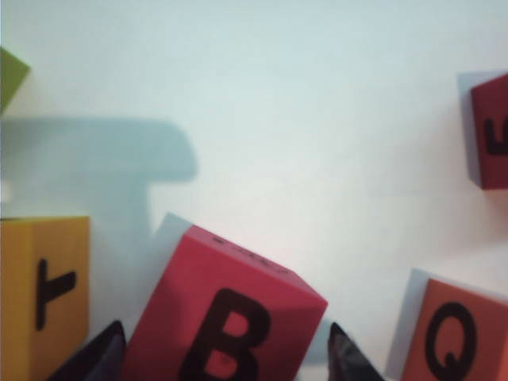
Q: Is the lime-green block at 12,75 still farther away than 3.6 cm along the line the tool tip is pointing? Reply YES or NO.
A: YES
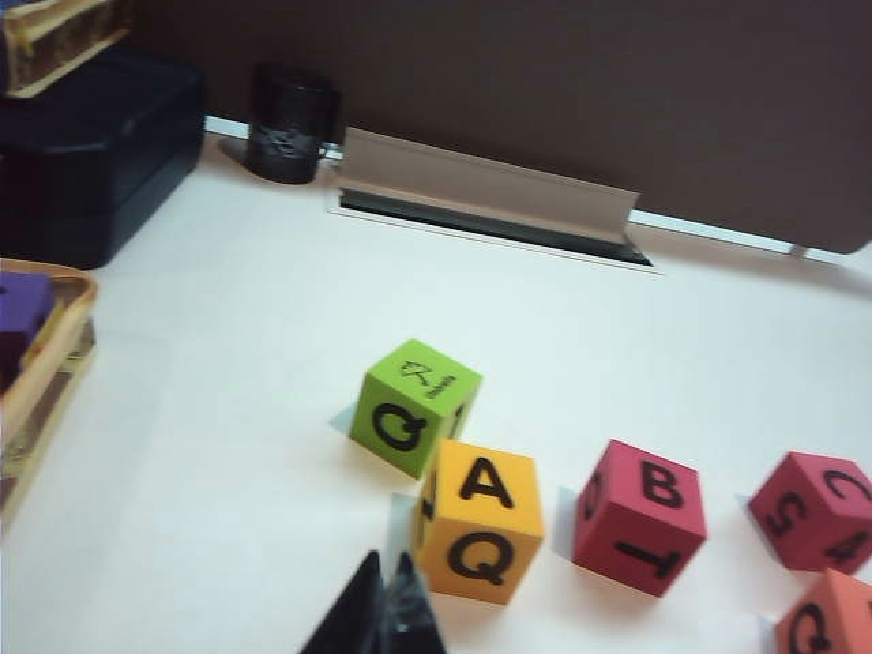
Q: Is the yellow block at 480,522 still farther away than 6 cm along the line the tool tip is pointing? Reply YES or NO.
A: YES
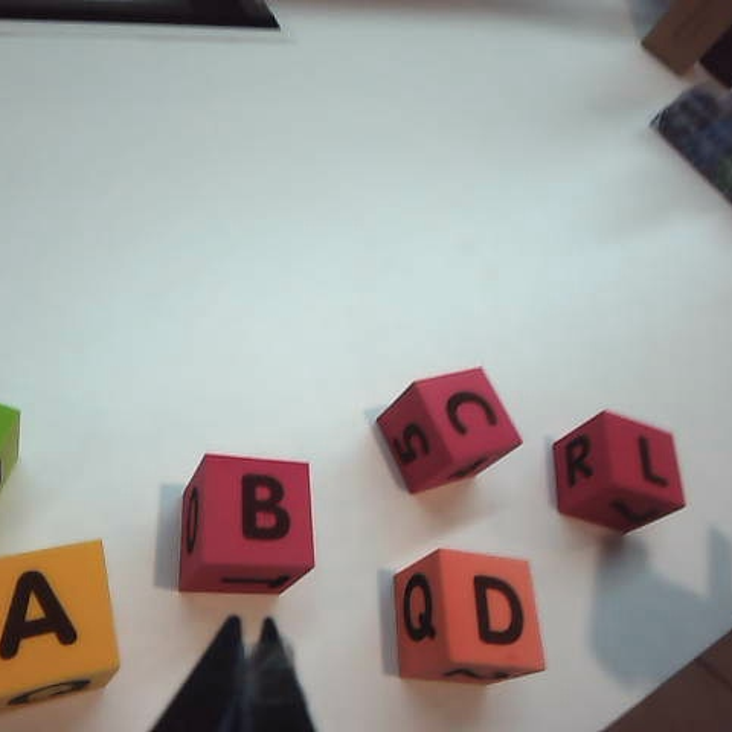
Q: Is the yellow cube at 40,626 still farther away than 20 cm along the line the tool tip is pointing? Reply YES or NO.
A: NO
